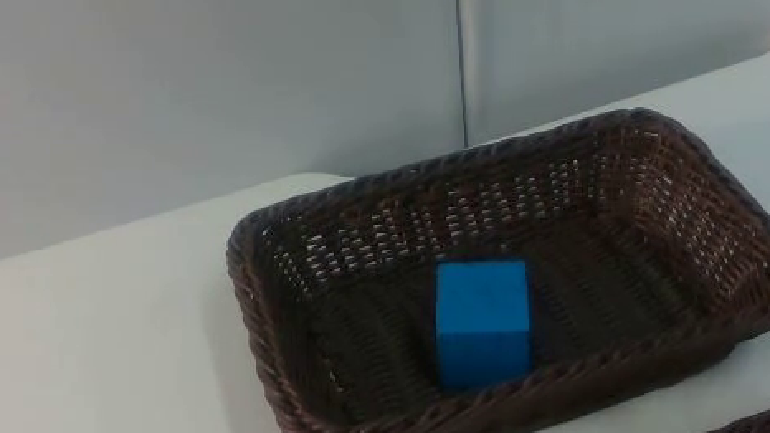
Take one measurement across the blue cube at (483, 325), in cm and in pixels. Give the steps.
True size ≈ 5.0 cm
Edges: (435, 325), (531, 325)
Size in pixels = 531 - 435 = 96 px
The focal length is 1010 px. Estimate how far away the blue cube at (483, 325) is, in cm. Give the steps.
Distance from the camera = focal length * true size / size in pixels = 1010 * 5.0 / 96 = 52.6 cm
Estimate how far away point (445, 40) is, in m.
0.712
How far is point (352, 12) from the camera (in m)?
0.669
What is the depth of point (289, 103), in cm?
69.4
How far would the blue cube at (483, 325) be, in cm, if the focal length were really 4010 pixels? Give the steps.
Distance from the camera = focal length * true size / size in pixels = 4010 * 5.0 / 96 = 208.9 cm
